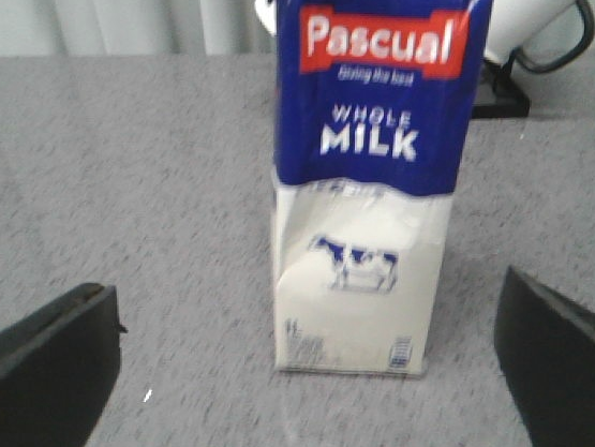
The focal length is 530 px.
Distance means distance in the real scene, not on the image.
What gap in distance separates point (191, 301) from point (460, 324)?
0.153 m

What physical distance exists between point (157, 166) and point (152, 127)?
2.63 inches

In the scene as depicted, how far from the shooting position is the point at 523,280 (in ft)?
0.366

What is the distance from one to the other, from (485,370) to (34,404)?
9.23 inches

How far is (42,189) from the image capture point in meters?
0.407

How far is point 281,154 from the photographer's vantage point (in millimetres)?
197

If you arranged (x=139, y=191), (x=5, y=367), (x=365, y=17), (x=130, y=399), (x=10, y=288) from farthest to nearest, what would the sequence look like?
1. (x=139, y=191)
2. (x=10, y=288)
3. (x=130, y=399)
4. (x=365, y=17)
5. (x=5, y=367)

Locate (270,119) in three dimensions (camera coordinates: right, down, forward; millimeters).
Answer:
(-25, -96, 483)

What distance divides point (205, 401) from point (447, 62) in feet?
0.627

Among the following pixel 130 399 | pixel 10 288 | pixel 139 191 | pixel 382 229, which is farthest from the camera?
pixel 139 191

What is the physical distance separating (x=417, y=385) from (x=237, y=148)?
0.255 meters

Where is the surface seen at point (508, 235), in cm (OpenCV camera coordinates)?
(14.1, 0.8, 35.1)

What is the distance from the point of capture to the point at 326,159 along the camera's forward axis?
19.7 cm

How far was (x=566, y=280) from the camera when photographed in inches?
12.55

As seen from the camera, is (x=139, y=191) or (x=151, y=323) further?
(x=139, y=191)

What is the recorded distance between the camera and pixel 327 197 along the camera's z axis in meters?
0.207

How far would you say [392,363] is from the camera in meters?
0.260

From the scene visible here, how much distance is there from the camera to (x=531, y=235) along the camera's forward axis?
35.1cm

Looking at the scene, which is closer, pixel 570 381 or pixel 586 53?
pixel 570 381

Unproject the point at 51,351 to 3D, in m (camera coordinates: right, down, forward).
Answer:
(-0.040, 0.021, 0.090)

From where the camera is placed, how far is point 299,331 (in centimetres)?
25.0

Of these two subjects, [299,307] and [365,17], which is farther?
[299,307]
